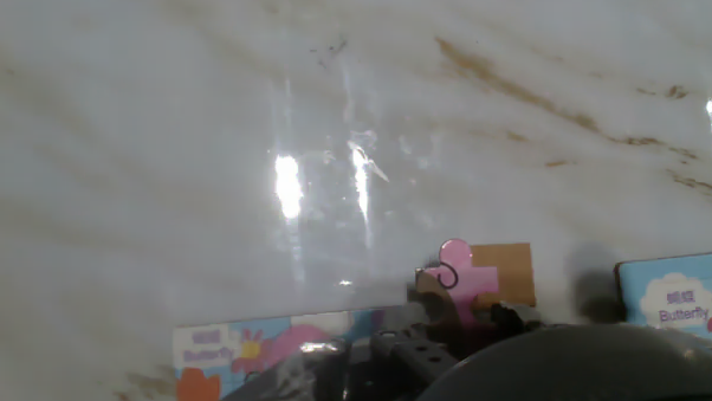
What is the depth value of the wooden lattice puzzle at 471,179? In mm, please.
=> I don't see any wooden lattice puzzle in this image.
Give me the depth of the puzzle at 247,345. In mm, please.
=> About 264 millimeters
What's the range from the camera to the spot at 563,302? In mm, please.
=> About 263 millimeters
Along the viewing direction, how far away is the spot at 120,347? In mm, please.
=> About 265 millimeters
